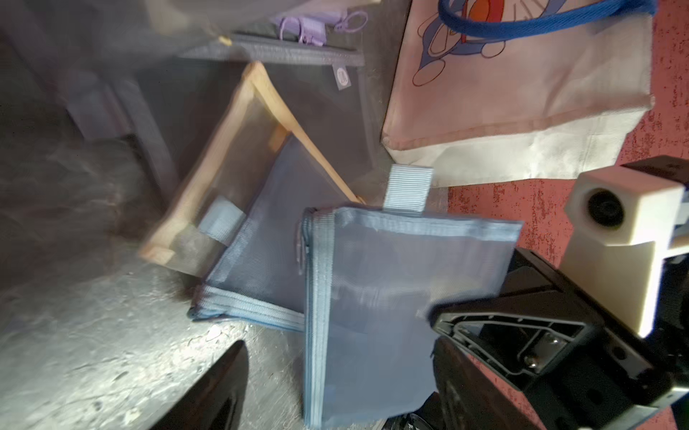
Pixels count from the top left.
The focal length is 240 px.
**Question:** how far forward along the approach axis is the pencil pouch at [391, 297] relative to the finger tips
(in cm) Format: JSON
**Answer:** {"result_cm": 4.4}

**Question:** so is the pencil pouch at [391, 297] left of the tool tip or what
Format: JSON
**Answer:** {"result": false}

